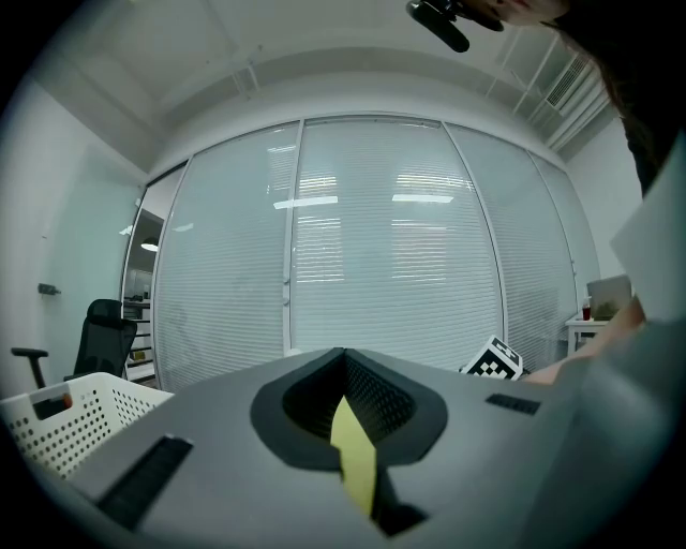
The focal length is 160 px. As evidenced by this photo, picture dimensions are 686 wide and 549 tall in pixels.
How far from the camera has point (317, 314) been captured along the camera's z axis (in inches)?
27.24

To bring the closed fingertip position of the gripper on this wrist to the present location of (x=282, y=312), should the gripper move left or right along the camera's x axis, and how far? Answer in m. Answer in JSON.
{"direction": "left", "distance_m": 0.279}

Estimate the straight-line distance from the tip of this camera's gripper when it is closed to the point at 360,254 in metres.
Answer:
0.64

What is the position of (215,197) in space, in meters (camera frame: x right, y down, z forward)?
(-0.828, -0.480, 0.839)

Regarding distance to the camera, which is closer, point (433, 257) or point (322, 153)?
point (433, 257)

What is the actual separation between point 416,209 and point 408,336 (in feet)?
2.03

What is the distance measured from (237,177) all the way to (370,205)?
879 millimetres

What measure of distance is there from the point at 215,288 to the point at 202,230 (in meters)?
0.41

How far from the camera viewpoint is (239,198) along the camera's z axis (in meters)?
0.82

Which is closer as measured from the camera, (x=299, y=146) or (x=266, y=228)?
(x=266, y=228)

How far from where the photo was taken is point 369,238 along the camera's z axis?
74.3 centimetres

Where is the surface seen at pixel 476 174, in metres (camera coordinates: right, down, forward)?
(0.878, -0.639, 0.785)

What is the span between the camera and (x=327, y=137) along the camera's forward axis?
893 mm

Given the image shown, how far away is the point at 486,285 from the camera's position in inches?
26.09

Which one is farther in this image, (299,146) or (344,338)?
(299,146)

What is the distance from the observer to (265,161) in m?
0.87

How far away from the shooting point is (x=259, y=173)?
33.50 inches

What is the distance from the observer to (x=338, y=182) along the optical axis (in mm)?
811

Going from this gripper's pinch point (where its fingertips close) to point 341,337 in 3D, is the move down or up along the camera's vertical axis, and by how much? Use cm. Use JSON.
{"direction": "down", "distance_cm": 23.3}

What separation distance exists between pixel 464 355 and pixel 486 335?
0.16 meters

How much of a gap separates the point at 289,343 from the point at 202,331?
543 mm

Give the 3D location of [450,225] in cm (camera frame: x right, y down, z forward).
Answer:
(56.2, -23.8, 73.5)

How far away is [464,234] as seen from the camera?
2.369 ft

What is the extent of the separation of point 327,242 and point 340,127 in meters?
0.90

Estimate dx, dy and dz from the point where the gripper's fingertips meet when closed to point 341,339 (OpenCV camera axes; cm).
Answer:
(-1.5, 24.3, 55.8)
